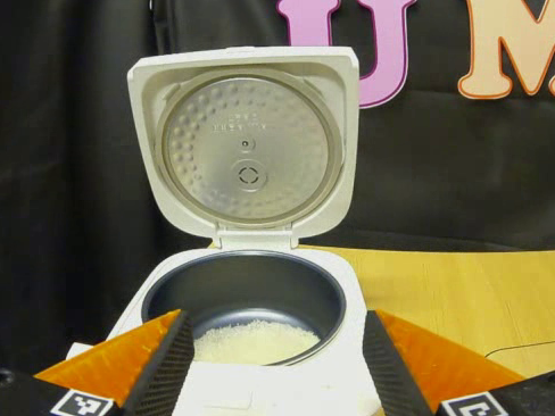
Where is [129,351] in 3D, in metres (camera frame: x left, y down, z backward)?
(0.051, 0.058, -0.110)

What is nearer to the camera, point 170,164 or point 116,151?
point 170,164

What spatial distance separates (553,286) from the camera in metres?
0.49

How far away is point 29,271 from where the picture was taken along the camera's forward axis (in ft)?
1.86

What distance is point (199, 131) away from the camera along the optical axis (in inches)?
14.05

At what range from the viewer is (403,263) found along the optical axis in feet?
2.11

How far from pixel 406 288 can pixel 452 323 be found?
11.6 centimetres

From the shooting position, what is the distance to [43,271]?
1.960 feet

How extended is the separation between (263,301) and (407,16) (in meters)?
0.62

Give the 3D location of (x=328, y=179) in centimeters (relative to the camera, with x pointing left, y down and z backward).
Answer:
(-5.3, -3.4, -37.6)

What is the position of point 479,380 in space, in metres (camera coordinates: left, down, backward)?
(-0.058, 0.061, -0.085)

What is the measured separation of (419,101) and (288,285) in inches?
19.10

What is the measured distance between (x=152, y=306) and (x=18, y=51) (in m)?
0.54

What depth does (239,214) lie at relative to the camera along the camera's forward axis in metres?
0.41

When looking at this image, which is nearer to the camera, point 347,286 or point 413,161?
point 347,286

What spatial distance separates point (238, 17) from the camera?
2.304ft

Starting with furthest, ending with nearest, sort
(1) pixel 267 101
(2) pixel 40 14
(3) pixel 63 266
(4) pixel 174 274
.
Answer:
(3) pixel 63 266
(2) pixel 40 14
(4) pixel 174 274
(1) pixel 267 101

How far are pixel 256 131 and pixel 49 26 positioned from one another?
0.51m

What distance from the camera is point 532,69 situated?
52.3 cm

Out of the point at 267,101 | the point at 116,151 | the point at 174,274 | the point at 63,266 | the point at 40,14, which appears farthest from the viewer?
the point at 116,151

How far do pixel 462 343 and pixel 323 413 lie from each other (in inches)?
13.45

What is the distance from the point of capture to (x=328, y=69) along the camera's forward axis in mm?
307

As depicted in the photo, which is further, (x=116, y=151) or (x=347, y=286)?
(x=116, y=151)
